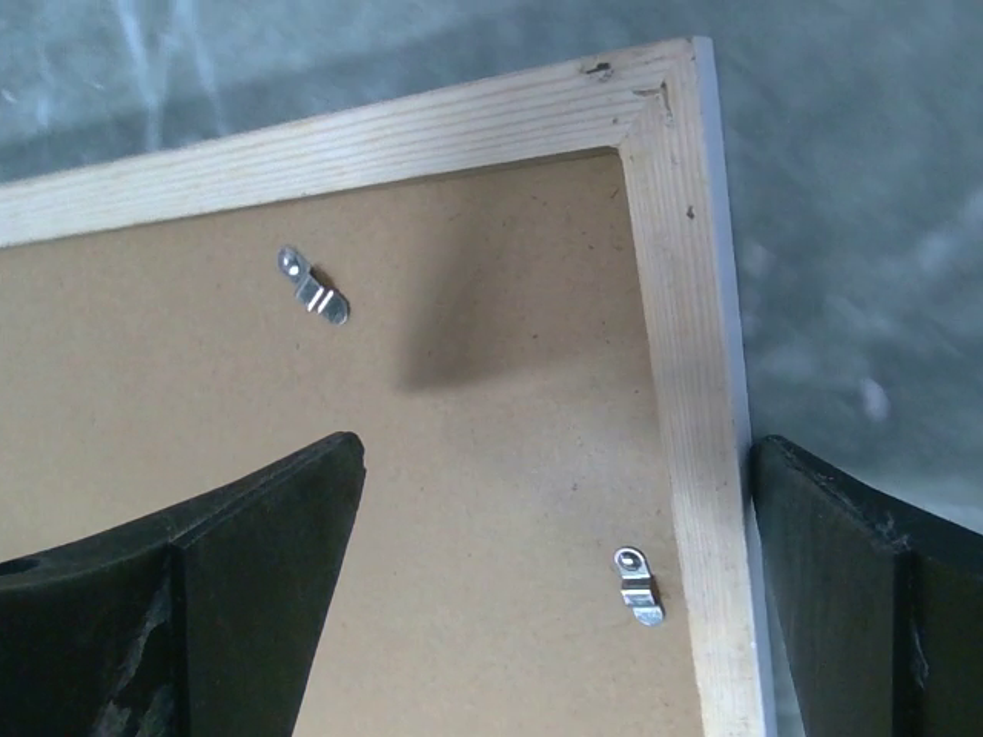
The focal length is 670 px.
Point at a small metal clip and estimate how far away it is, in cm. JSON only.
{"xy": [317, 295], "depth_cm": 16.7}
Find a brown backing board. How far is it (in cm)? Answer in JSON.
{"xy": [140, 372], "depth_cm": 20.1}
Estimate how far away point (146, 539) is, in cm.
8.5
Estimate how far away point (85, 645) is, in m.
0.067
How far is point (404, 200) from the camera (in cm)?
15.1
